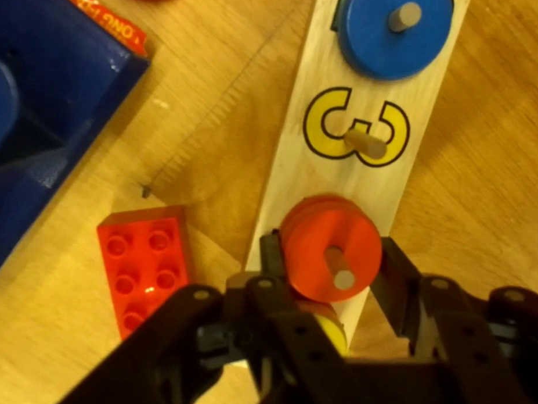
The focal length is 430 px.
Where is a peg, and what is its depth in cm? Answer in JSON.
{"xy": [343, 279], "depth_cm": 14.7}
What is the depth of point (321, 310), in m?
0.16
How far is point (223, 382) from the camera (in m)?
0.20
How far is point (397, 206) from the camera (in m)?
0.18
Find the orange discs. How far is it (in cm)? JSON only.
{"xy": [314, 249], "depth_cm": 15.6}
